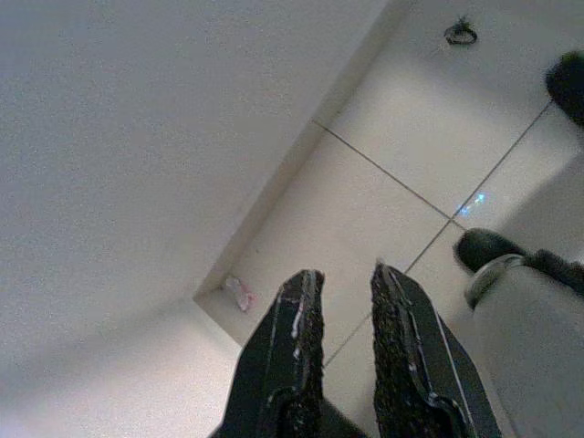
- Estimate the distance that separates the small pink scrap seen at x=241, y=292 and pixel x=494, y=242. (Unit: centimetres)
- approx. 50.5 centimetres
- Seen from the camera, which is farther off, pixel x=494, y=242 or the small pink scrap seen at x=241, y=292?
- the small pink scrap seen at x=241, y=292
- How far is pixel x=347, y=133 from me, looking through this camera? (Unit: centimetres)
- approx. 70.5 centimetres
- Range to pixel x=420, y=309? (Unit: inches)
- approx. 3.3 inches
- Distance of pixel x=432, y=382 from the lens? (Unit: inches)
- approx. 2.6 inches
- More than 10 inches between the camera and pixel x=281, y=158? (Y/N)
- Y
